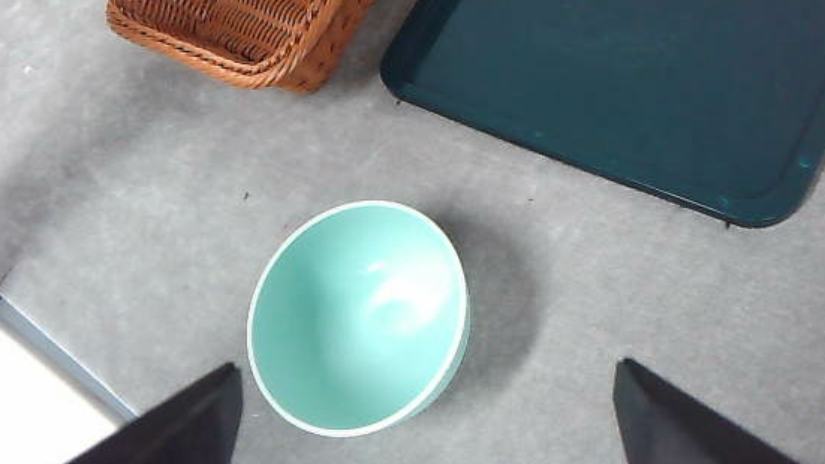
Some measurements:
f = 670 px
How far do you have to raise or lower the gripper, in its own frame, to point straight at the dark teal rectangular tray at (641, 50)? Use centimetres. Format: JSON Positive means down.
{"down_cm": -2.3}
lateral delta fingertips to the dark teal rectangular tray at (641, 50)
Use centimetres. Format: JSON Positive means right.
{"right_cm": 12.3}
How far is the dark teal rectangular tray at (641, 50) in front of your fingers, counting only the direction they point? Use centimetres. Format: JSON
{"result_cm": 29.7}
